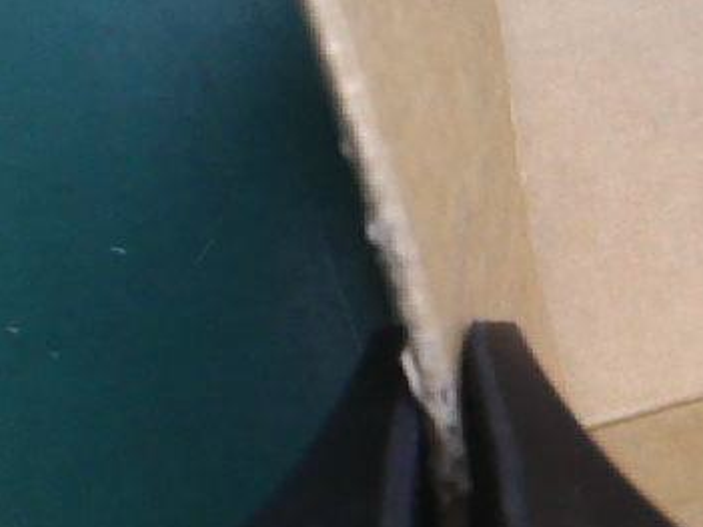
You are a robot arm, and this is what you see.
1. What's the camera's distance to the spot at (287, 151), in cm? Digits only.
24.0
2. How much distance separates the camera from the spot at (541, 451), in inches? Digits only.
3.5
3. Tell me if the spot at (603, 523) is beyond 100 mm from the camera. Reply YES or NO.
NO
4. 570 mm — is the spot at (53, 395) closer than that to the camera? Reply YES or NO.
YES
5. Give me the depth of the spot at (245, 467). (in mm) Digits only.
262
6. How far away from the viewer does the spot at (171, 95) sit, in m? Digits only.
0.236
